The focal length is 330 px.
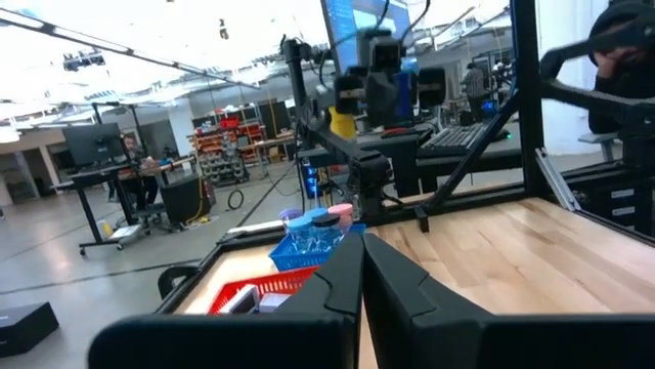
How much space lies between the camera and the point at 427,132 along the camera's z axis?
1044 millimetres

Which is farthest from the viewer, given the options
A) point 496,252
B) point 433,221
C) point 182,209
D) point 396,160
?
point 182,209

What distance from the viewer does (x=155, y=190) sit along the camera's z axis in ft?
11.871

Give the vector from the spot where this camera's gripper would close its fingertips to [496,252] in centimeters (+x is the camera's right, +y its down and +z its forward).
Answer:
(24.4, 8.0, 39.3)

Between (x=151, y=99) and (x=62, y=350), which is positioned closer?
(x=62, y=350)

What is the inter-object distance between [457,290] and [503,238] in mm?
171

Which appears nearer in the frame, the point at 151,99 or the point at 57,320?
the point at 57,320

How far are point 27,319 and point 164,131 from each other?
295.4 centimetres

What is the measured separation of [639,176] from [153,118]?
4.810m

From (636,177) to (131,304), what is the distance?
248.3 cm

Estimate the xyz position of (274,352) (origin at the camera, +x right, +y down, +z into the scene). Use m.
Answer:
(-0.006, 0.018, 0.035)

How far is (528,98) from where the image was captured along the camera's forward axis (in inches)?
25.57

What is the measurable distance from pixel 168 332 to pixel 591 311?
44.3 centimetres

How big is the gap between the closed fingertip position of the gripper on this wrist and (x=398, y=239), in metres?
0.532

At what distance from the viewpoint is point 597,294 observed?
0.367m

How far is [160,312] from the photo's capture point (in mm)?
505

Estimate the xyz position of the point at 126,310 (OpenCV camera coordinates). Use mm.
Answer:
(-1267, 761, 2038)

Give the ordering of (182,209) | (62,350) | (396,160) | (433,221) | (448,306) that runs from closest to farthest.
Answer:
(448,306) → (433,221) → (396,160) → (62,350) → (182,209)

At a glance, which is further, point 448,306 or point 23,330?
point 23,330

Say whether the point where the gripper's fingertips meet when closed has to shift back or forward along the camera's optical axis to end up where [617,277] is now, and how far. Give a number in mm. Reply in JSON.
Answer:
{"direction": "forward", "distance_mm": 280}

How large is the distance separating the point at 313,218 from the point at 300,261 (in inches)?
2.83

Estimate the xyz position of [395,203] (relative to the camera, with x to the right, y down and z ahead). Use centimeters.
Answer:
(15.2, 3.7, 77.4)

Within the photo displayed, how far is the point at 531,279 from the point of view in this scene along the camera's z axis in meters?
0.422

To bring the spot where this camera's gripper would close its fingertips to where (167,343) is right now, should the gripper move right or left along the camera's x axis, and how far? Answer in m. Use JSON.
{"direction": "left", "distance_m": 0.028}

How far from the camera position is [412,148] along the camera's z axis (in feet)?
3.160

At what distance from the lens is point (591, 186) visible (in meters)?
0.675

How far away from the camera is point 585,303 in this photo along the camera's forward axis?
359 millimetres
